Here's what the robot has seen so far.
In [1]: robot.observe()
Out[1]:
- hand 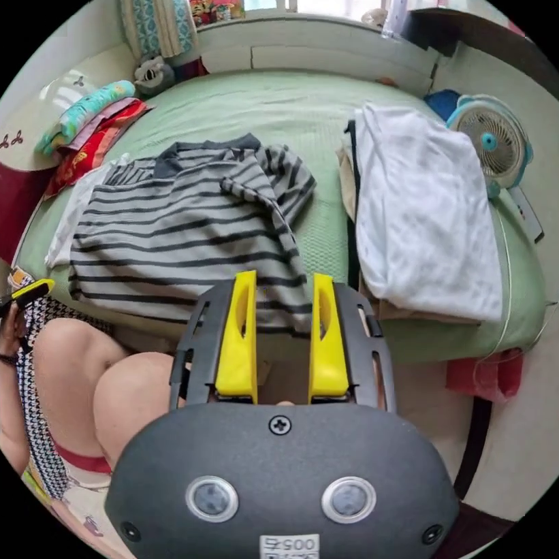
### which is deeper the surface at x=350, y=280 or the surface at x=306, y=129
surface at x=306, y=129

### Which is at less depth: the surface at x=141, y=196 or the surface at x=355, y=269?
surface at x=355, y=269

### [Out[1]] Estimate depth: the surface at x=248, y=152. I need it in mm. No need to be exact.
382

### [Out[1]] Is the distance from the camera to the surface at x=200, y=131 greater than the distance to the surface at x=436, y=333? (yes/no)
Yes.

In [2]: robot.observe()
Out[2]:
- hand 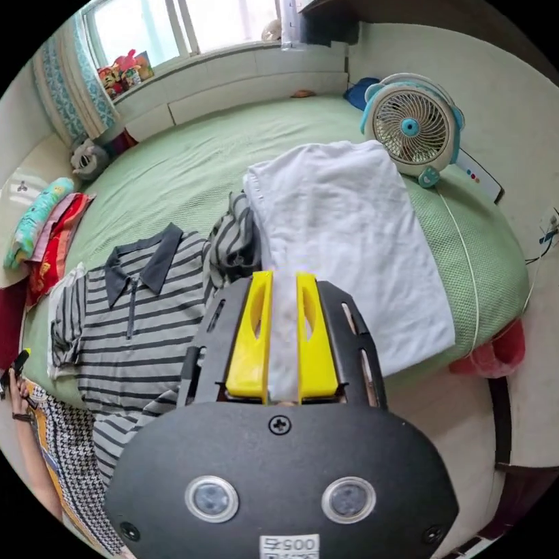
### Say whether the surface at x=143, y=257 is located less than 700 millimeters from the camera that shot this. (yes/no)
Yes.

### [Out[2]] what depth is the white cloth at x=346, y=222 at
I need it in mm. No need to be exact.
261

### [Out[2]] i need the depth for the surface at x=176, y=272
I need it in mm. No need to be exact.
407

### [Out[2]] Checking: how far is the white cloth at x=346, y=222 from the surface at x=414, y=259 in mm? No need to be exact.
127

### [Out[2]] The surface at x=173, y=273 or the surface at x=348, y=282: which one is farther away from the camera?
surface at x=173, y=273

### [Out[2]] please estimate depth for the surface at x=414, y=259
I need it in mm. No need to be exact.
256

